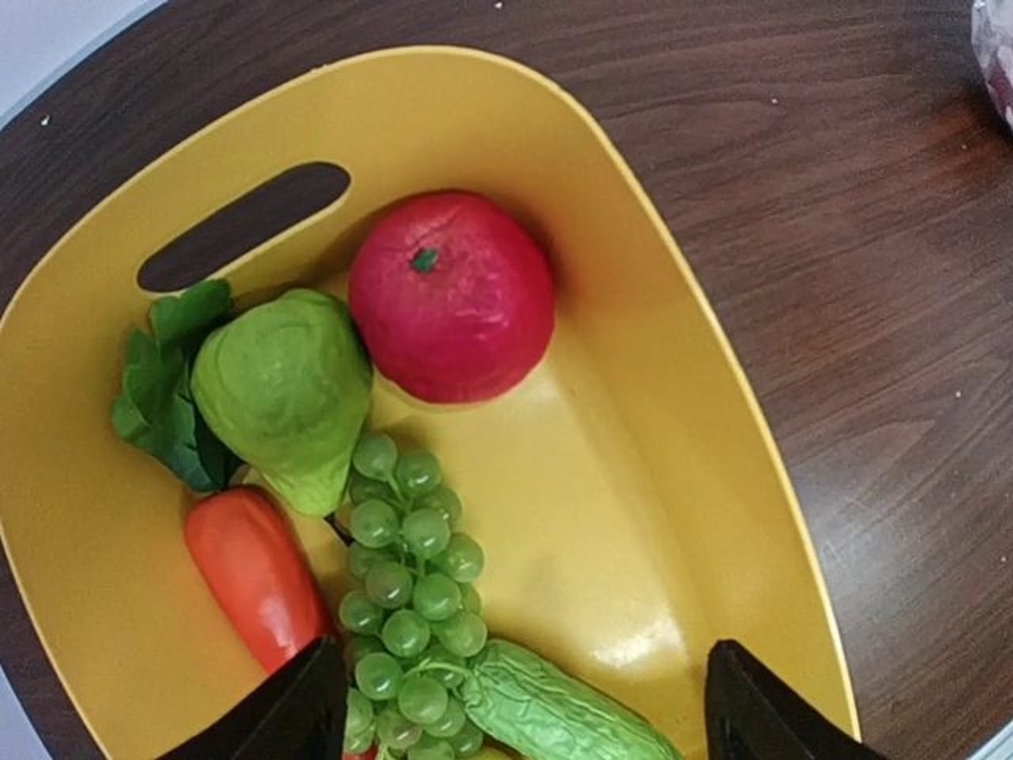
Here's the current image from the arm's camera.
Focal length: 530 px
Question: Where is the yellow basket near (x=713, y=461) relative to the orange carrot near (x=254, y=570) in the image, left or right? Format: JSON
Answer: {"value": "right"}

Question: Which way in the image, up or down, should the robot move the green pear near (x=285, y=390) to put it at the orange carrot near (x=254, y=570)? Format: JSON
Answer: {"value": "down"}

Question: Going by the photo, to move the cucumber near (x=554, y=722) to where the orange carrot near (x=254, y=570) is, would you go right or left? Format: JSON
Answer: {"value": "left"}

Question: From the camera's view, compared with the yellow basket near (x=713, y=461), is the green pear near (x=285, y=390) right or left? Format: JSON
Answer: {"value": "left"}

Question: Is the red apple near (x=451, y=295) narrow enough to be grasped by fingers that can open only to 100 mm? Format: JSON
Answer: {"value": true}

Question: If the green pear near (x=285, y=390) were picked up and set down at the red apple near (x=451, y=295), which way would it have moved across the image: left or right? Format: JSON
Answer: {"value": "right"}

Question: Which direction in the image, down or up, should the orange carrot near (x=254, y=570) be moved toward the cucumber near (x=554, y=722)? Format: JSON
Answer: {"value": "down"}

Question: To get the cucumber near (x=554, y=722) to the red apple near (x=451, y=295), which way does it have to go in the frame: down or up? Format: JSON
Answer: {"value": "up"}

